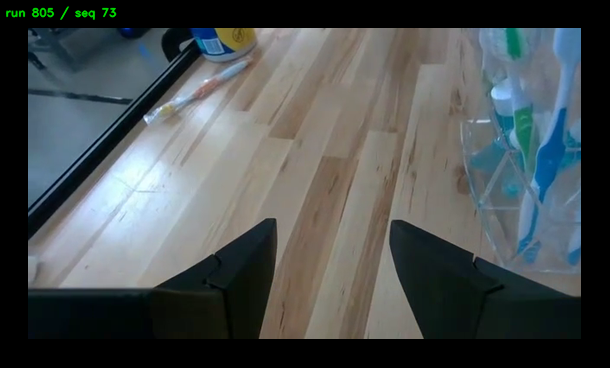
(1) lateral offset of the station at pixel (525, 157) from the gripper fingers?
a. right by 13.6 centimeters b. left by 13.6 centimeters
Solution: a
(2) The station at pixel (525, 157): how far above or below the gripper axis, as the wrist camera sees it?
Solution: up by 1.0 centimeters
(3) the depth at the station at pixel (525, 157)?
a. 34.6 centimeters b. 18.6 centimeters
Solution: b
